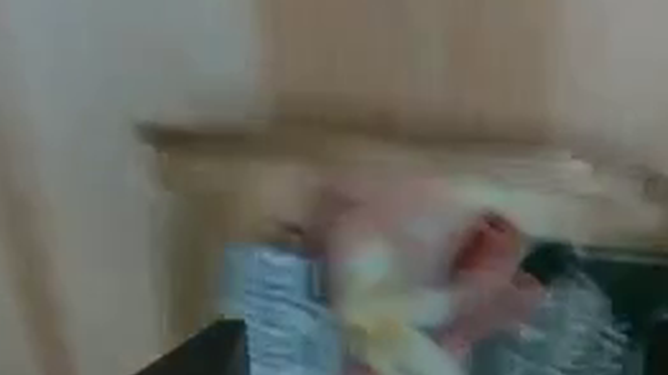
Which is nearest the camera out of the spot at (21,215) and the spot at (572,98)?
spot at (572,98)
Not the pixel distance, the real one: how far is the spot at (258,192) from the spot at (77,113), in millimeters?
28
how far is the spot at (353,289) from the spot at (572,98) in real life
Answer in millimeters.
43
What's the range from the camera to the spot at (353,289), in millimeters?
125
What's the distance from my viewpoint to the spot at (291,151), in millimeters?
117
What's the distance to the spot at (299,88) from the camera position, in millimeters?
112
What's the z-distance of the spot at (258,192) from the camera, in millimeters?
121
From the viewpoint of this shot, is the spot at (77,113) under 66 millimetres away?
no
